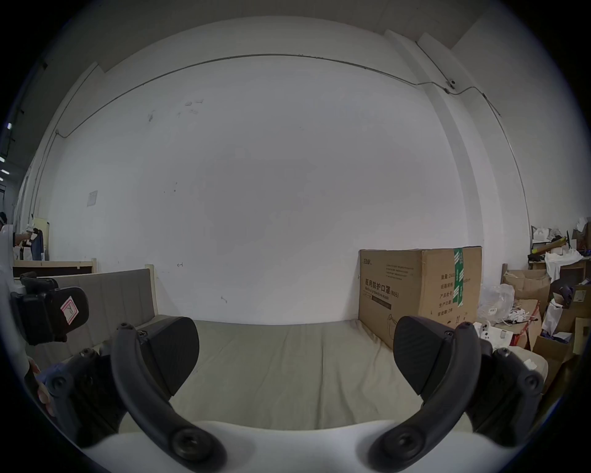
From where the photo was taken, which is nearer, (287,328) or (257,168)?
(287,328)

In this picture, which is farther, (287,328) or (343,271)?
(343,271)

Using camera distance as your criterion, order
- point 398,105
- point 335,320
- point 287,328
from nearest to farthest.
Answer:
point 287,328 < point 335,320 < point 398,105

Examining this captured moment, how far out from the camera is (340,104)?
1.210 meters

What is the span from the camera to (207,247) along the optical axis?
42.44 inches

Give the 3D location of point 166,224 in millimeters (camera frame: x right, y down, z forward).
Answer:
(-954, -93, 1065)

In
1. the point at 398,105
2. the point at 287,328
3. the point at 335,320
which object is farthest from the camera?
the point at 398,105

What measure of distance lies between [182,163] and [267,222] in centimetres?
84.1

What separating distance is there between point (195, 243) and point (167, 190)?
50.4cm

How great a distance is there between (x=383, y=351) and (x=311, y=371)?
0.362 meters

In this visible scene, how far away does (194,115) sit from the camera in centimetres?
113.7

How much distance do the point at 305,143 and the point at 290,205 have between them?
49.7cm

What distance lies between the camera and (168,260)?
1.048 metres

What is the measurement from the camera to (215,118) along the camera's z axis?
1.146 m

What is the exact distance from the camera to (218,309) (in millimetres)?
1051

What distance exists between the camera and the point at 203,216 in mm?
1090

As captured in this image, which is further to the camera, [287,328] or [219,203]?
[219,203]

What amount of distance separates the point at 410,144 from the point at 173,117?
2.203 meters

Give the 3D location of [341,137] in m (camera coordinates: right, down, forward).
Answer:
(0.358, -0.773, 1.188)

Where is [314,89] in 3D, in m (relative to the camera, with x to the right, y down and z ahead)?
(0.172, -1.335, 1.211)

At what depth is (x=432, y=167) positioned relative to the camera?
3.983 ft

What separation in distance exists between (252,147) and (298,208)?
1.874ft

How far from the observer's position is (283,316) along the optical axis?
1.079 metres
